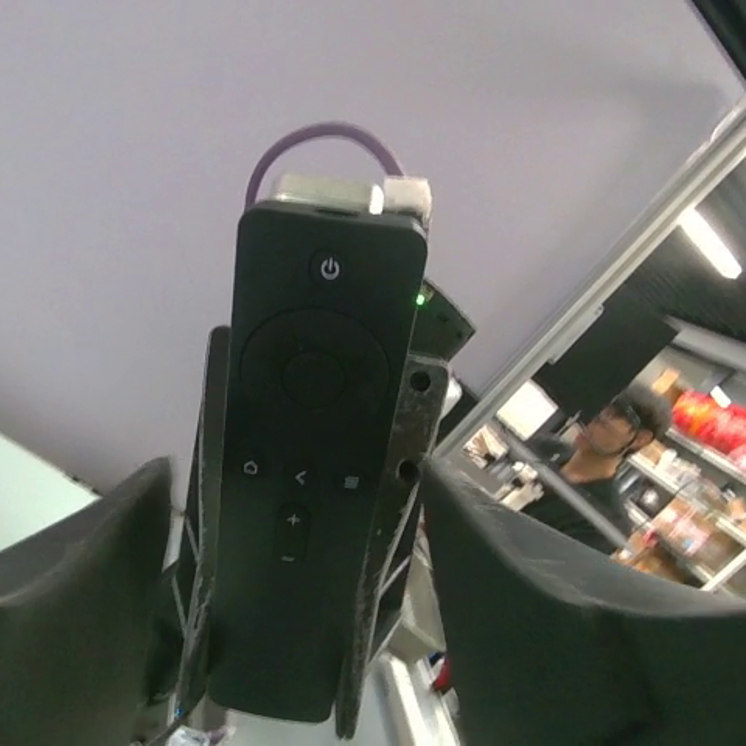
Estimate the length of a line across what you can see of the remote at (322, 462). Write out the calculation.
Real span ≈ 3.8 cm
Endpoints: (224, 455), (383, 467)
Span in the image = √((383 − 224)² + (467 − 455)²) = 159 px
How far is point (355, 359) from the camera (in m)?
0.132
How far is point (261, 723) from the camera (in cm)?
63.7
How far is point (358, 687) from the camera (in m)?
0.171
